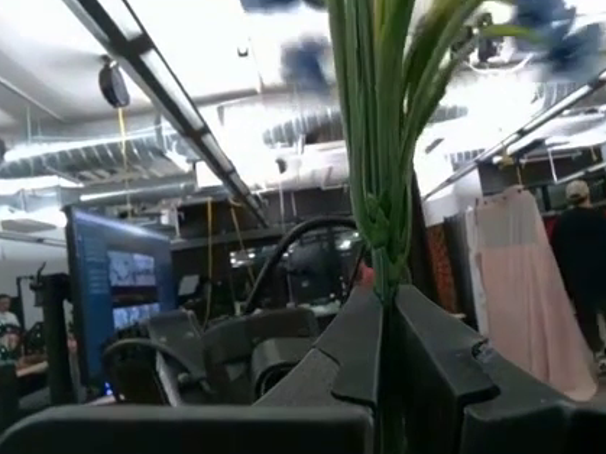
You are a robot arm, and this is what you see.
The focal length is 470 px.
**Could you estimate how far pixel (68, 36) is from the camera? (Unit: feet) Roughly is fine. Tell me briefly.**
The depth at pixel (68, 36) is 11 ft.

**I need to know: is pixel (544, 420) over 0.08 ft from the camera?**
Yes.

**Pixel (233, 247) is how far from the camera? (Unit: feet) Roughly is fine. Use a full sentence.**
From where the picture was taken, pixel (233, 247) is about 17 ft away.

